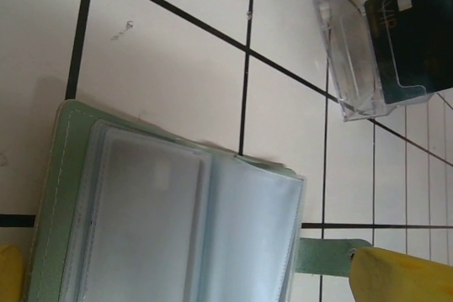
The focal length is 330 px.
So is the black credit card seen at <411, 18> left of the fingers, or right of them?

right

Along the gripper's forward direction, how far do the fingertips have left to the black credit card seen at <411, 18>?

about 8 inches

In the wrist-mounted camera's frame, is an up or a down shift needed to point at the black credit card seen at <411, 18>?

up

